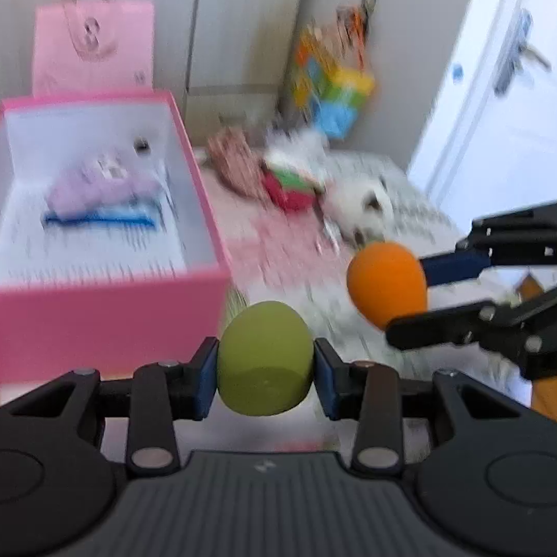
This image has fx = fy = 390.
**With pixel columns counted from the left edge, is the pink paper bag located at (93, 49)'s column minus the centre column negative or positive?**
negative

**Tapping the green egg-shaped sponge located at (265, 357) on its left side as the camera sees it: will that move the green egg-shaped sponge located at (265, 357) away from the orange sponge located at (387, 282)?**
no

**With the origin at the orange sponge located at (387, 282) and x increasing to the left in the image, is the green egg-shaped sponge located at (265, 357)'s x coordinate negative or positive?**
positive

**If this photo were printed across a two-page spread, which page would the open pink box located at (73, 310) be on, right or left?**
left

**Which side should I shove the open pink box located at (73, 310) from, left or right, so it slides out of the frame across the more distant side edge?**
left

